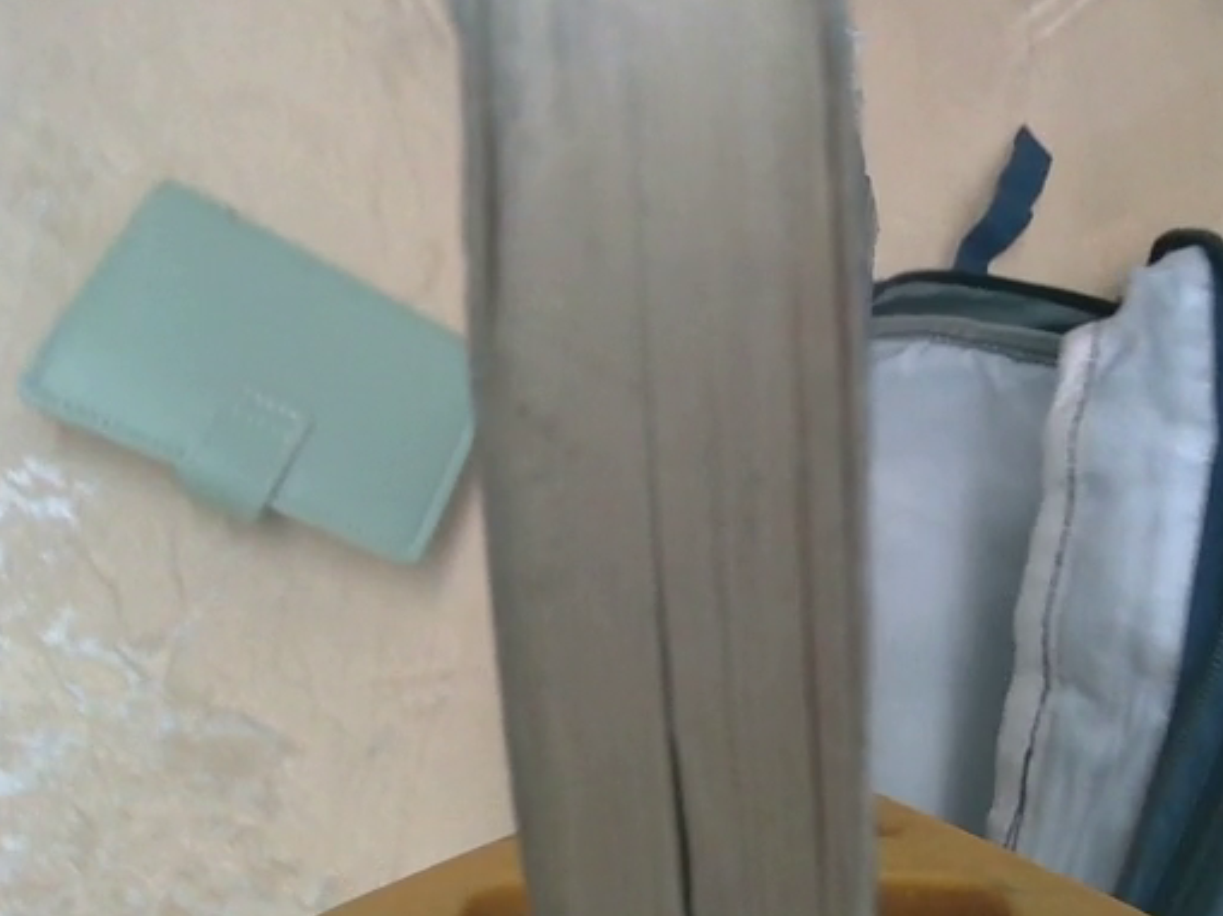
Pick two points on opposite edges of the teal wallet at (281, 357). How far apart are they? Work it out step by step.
Real size ~ 7.5 cm
Edges: (204, 499), (331, 267)
Size in pixels = sqrt((331 - 204)**2 + (499 - 267)**2) = 264 px
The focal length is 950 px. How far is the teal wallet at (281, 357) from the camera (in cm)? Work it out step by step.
Depth = focal length * real size / size in pixels = 950 * 7.5 / 264 = 27.0 cm
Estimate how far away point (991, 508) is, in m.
0.32
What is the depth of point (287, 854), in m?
0.25
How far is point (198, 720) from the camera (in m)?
0.25
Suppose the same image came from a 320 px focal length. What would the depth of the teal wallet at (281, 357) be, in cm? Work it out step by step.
Depth = focal length * real size / size in pixels = 320 * 7.5 / 264 = 9.1 cm
